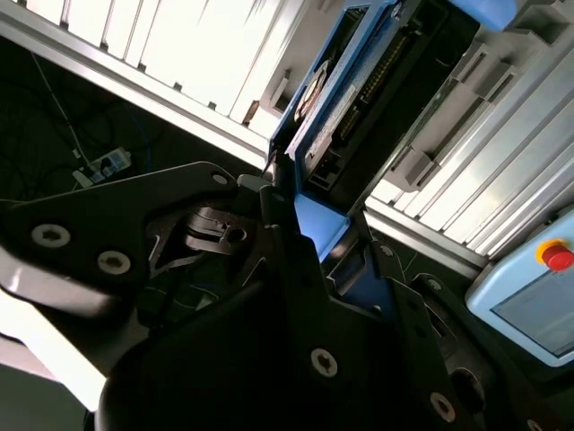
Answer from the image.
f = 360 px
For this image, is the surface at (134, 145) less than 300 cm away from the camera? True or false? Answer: true
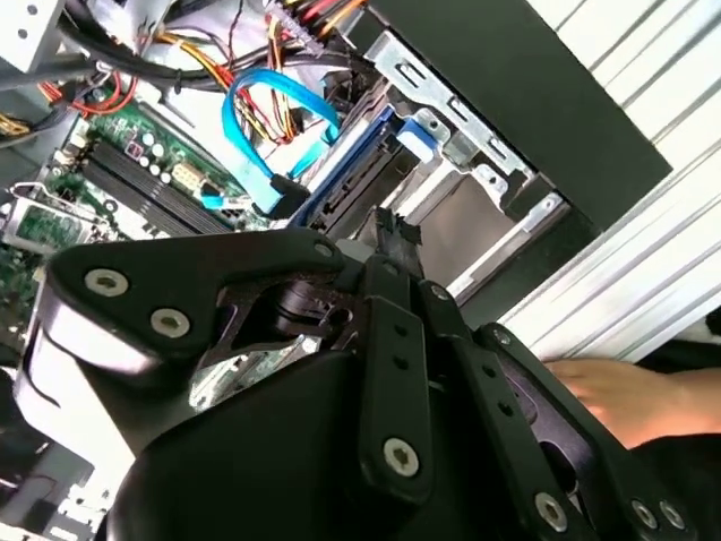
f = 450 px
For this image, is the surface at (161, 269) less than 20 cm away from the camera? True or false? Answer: true
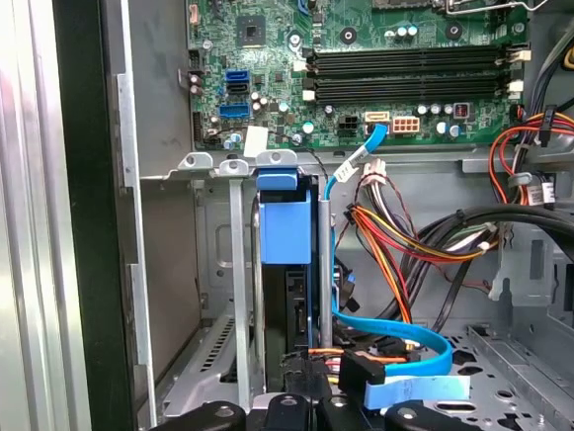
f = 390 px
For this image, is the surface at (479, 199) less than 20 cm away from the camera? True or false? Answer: false
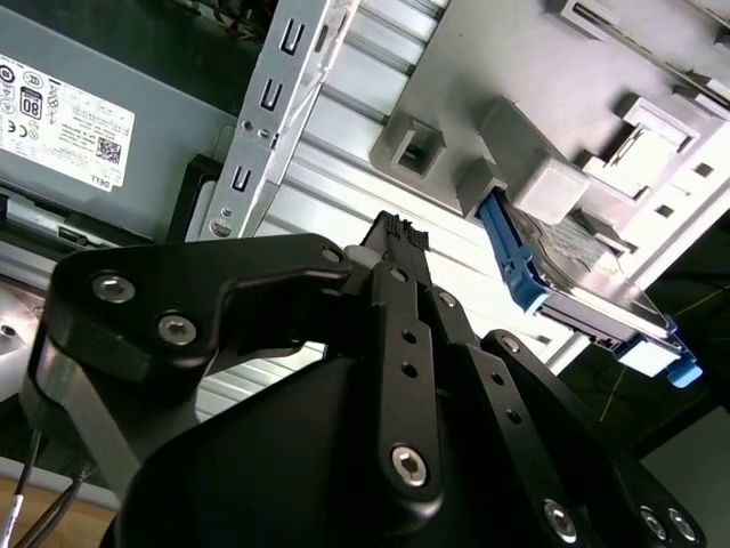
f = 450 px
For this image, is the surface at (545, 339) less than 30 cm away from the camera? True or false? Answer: false
